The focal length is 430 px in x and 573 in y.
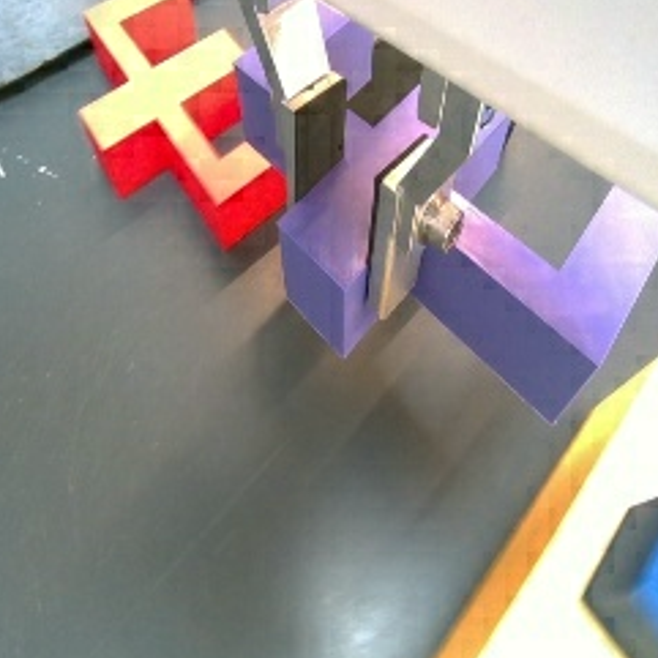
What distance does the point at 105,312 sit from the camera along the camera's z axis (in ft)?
0.752

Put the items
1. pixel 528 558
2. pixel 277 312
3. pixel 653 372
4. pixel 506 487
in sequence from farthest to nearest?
pixel 277 312
pixel 506 487
pixel 653 372
pixel 528 558

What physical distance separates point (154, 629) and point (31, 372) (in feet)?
0.381

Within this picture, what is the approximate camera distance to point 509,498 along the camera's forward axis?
21.2cm

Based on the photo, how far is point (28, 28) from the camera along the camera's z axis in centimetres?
28.0

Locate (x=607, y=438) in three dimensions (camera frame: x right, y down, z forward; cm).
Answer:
(11.5, 3.4, 17.7)

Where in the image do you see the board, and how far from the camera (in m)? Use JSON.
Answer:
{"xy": [569, 571], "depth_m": 0.149}

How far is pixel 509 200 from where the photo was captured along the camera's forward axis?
11.33 inches

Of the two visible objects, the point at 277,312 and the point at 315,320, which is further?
the point at 277,312

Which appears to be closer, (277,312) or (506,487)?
(506,487)

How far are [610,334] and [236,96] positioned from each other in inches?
9.34

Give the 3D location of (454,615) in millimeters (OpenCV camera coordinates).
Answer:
(56, 96, 190)

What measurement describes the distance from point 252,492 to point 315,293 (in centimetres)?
8.9

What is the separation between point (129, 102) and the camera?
0.811 feet

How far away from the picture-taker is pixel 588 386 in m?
0.240

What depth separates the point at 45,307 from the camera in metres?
0.227

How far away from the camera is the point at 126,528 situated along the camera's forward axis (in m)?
0.190

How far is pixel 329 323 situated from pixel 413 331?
0.099 meters

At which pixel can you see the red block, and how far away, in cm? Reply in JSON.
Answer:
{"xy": [178, 116], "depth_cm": 24.6}
